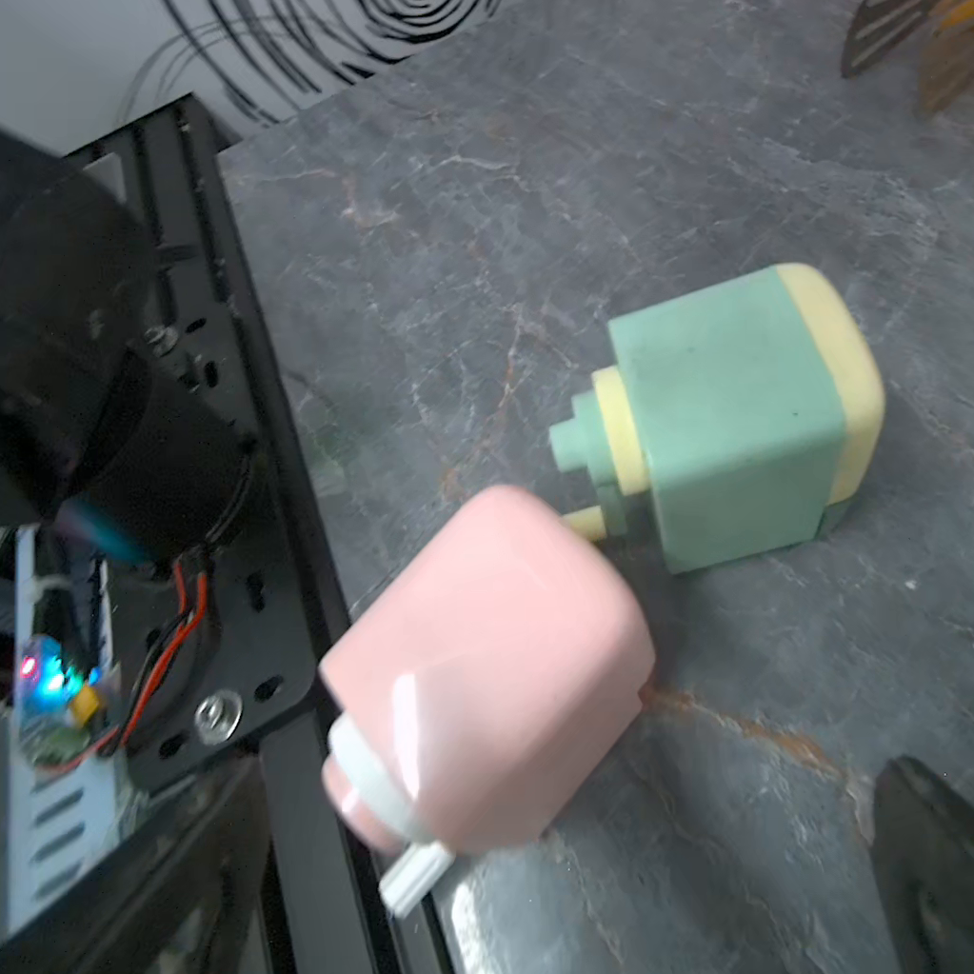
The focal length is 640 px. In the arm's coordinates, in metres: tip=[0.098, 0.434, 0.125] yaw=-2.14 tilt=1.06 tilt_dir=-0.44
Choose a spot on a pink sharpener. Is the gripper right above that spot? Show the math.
Pink sharpener: at (491, 670)
Where the gripper would land: (653, 837)
Error right in the image ≈ -0.025 m
Error up in the image ≈ 0.026 m
Image right, in the arm's axes = (cos(yaw), sin(yaw)) = (cos(-2.14), sin(-2.14)) = (-0.539, -0.842)
Image up, in the arm's axes = (-sin(yaw), cos(yaw)) = (0.842, -0.539)
Move = error right × image right + error up × image up = -0.025 × (-0.539, -0.842) + 0.026 × (0.842, -0.539) = (0.035, 0.007) m
Target = tip + move = (0.098, 0.434) + (0.035, 0.007) = (0.133, 0.441) m
Length of the move = √(0.035² + 0.007²) = 0.036 m
Lined up (within 0.02 m)? 0.036 ≥ 0.02, so no
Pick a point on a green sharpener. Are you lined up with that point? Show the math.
Green sharpener: at (734, 412)
Where the gripper would land: (653, 837)
Error right in the image ≈ 0.035 m
Error up in the image ≈ 0.081 m
Image right, in the arm's axes = (cos(yaw), sin(yaw)) = (cos(-2.14), sin(-2.14)) = (-0.539, -0.842)
Image up, in the arm's axes = (-sin(yaw), cos(yaw)) = (0.842, -0.539)
Move = error right × image right + error up × image up = 0.035 × (-0.539, -0.842) + 0.081 × (0.842, -0.539) = (0.049, -0.073) m
Target = tip + move = (0.098, 0.434) + (0.049, -0.073) = (0.147, 0.361) m
Length of the move = √(0.049² + (-0.073)²) = 0.088 m
Lined up (within 0.02 m)? 0.088 ≥ 0.02, so no
